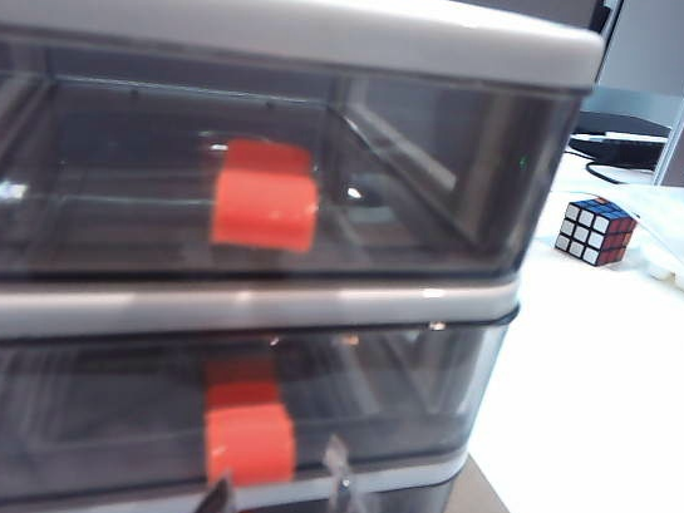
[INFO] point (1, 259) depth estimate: 10.1 centimetres
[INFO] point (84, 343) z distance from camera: 10.7 centimetres
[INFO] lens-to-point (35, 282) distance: 10.3 centimetres
